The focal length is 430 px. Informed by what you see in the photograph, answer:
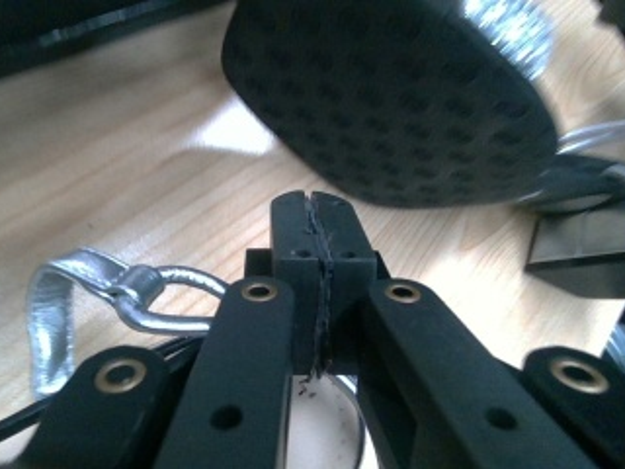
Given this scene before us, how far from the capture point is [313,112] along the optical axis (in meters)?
0.14

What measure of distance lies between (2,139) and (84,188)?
3.0cm

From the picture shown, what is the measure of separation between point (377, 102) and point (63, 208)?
110mm

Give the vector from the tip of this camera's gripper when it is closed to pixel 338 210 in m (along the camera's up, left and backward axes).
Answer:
(0.002, -0.010, -0.001)

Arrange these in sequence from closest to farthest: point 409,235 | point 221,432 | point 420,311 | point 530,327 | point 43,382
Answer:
point 221,432, point 420,311, point 43,382, point 409,235, point 530,327

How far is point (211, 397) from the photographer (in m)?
0.05

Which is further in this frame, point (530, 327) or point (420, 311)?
point (530, 327)

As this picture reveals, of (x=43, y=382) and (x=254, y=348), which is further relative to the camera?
(x=43, y=382)

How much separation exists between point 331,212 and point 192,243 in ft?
0.23

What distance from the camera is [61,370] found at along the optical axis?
4.33 inches

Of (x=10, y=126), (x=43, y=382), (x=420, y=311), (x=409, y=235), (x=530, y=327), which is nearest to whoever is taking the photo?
(x=420, y=311)

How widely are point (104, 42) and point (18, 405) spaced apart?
13.3 cm

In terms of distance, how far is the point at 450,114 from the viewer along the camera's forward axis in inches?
5.08

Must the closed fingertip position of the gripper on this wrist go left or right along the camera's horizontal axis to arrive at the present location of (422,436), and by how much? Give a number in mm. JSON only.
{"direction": "right", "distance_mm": 19}

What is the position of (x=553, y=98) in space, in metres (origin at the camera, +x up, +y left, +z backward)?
(0.095, -0.167, -0.308)

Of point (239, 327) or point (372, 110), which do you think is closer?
point (239, 327)

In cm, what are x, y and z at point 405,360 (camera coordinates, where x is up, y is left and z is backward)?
(-1.9, -1.4, -6.4)

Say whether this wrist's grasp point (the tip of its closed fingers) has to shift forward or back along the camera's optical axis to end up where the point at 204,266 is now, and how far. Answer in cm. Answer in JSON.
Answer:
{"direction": "forward", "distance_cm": 4.8}

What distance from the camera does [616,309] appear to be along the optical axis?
0.892 ft

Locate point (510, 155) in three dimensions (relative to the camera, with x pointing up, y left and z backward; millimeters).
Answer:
(25, -63, -140)

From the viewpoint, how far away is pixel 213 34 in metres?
0.19

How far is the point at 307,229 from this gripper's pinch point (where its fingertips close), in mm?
11

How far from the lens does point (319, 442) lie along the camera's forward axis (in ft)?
0.52

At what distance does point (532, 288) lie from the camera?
241 millimetres

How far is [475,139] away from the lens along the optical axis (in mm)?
136

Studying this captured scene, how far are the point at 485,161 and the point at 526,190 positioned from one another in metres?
0.05

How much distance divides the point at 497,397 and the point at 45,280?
0.12 m
